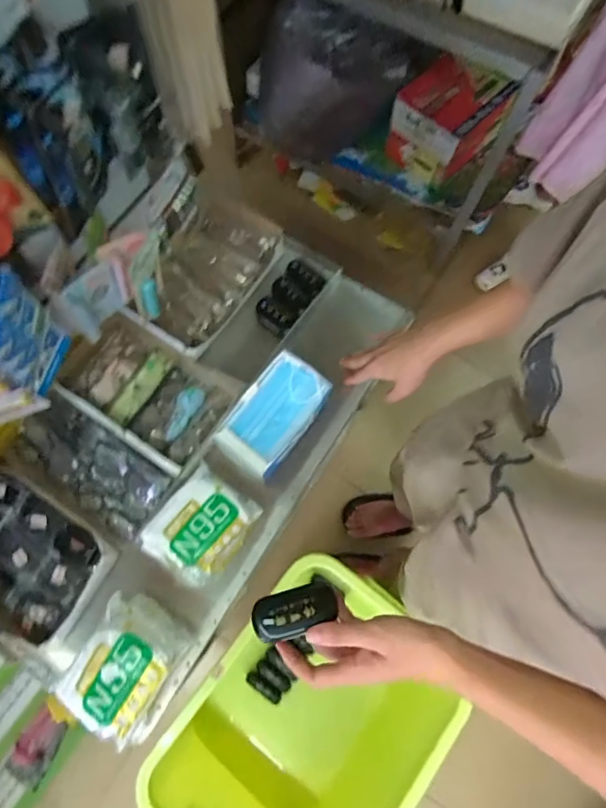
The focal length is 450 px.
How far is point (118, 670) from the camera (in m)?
0.554
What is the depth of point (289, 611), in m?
0.444
